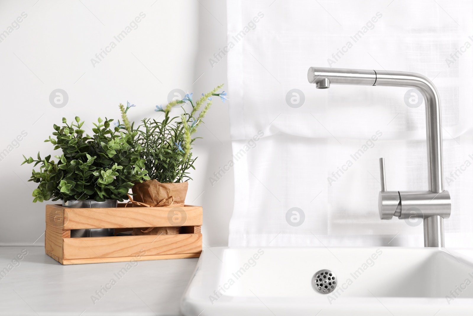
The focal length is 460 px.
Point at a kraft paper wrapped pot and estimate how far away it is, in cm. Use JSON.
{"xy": [159, 199], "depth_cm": 75.5}
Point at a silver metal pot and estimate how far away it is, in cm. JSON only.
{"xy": [89, 206], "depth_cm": 72.7}
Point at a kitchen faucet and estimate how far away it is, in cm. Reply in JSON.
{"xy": [405, 199], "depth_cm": 79.5}
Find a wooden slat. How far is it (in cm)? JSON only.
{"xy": [129, 259], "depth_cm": 71.7}
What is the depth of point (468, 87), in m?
0.87
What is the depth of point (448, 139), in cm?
87.0
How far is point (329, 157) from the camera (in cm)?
87.4
